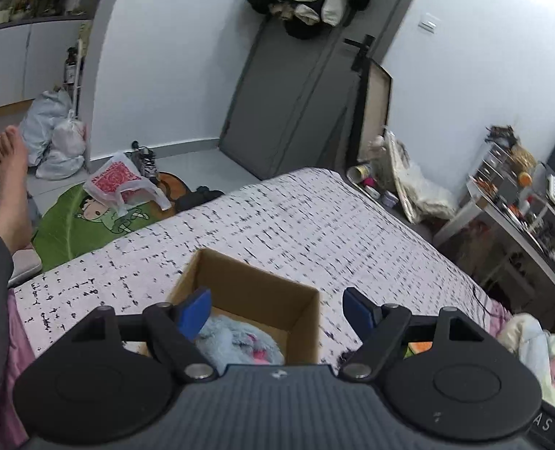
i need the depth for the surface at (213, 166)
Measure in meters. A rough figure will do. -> Around 1.55 m.
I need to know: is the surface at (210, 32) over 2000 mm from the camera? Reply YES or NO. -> NO
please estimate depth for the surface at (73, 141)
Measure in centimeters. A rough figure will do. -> Maybe 92 cm.
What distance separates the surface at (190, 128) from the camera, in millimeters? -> Approximately 1460 mm.
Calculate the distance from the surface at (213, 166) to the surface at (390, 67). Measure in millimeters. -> Straight line: 1111 mm.
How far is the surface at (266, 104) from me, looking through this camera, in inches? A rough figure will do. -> Roughly 57 in from the viewpoint.
